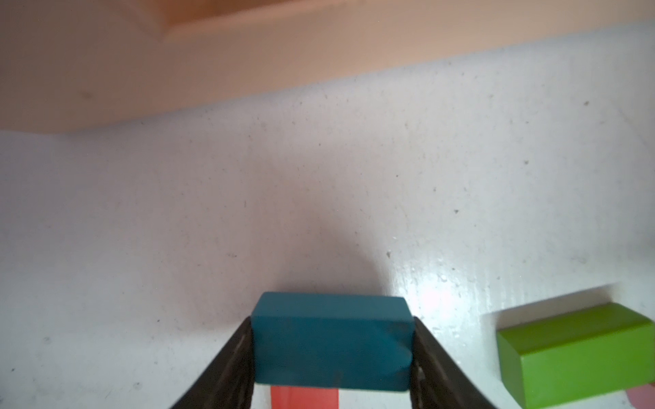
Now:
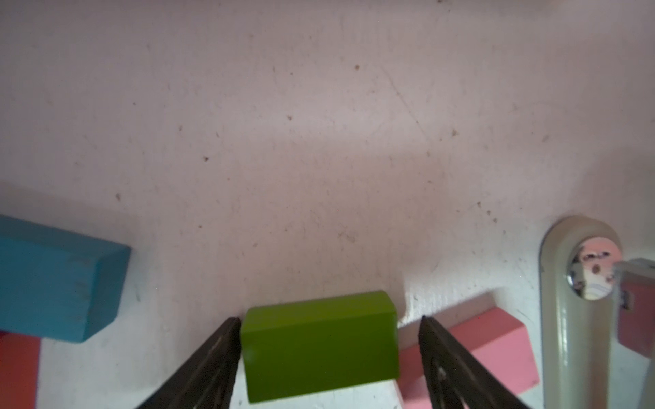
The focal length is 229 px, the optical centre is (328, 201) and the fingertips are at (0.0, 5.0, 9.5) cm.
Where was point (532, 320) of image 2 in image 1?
out of view
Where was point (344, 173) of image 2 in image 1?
[575, 202]
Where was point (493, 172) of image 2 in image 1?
out of view
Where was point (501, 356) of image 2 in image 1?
out of view
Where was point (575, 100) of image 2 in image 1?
out of view
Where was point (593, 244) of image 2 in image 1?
out of view
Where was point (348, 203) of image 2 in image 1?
[579, 229]
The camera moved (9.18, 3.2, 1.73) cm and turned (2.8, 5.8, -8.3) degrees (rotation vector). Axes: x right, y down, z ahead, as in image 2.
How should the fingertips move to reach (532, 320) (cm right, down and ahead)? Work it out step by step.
In image 1: out of view, so can't triangulate
Depth by eye ≈ 11.2 cm
Right of the camera ≈ 10.0 cm
Down from the camera ≈ 5.5 cm
Offset = (right, down, depth) - fingertips = (10.0, 5.5, 11.2) - (0.0, 5.0, 9.5) = (10.0, 0.5, 1.7) cm
If I closed now, would that point be between the fingertips? no
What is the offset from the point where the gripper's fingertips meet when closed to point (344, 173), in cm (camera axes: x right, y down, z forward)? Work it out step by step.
In image 1: (575, 202)
Lens distortion: small
Without the rotation = (575, 202) rotated by (-2.8, -5.8, 8.3) degrees = (528, 243)
Parallax in x = 528 - 344 = 184 px
Pixels from centre = 528 - 328 = 200 px
Depth = (focal length × move right - pixels from centre × move ahead) / parallax = (229 × 9.18 - 200 × 1.73) / 184 = (2102.22 - 346) / 184 = 1756.22 / 184 = 9.5 cm
Right of the camera = (x - centre x) × depth / focal length = (344 - 328) × 9.5 / 229 = 0.7 cm
Down from the camera = (y - centre y) × depth / focal length = (173 - 201) × 9.5 / 229 = -1.2 cm
Offset = (right, down, depth) - fingertips = (0.7, -1.2, 9.5) - (0.0, 5.0, 9.5) = (0.7, -6.2, 0.0) cm
If I closed now, would that point be between the fingertips? no
